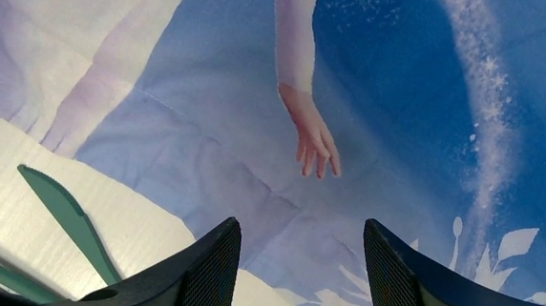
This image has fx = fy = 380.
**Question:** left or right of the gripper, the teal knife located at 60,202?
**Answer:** left

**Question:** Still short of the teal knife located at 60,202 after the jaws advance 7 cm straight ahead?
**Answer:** no

